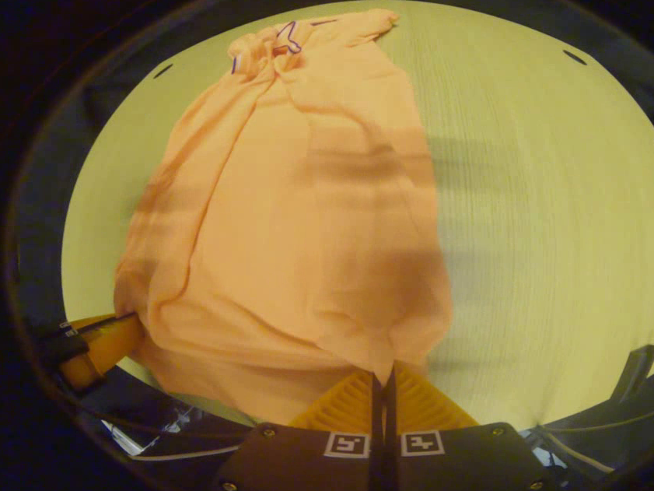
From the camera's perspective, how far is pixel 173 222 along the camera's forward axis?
18.2 centimetres

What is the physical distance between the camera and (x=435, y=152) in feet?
0.48

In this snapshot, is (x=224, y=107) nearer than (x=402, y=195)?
No

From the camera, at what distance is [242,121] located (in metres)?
0.18

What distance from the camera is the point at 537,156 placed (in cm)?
12.9

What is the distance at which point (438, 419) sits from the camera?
6.8 cm

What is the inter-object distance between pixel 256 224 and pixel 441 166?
0.429 feet

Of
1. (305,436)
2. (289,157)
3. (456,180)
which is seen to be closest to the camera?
(305,436)

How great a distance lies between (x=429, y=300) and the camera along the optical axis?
132mm

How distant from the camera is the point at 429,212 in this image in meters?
0.14

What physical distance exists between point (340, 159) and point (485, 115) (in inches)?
4.94

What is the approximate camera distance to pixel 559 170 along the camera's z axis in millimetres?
123

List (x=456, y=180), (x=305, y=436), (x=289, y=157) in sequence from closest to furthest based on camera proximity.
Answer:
(x=305, y=436) → (x=456, y=180) → (x=289, y=157)

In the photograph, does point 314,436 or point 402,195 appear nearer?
point 314,436

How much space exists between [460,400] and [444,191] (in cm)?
16.0

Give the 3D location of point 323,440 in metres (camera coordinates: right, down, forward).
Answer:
(-0.006, 0.071, 0.058)

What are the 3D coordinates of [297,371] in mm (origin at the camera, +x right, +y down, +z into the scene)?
(-24, 92, 144)

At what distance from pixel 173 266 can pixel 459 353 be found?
22.3 cm

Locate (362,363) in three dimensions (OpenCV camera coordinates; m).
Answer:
(0.018, 0.079, 0.130)

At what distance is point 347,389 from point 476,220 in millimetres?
135

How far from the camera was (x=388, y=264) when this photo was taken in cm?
14.0

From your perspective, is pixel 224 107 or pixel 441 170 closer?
pixel 441 170

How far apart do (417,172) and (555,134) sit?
151 mm
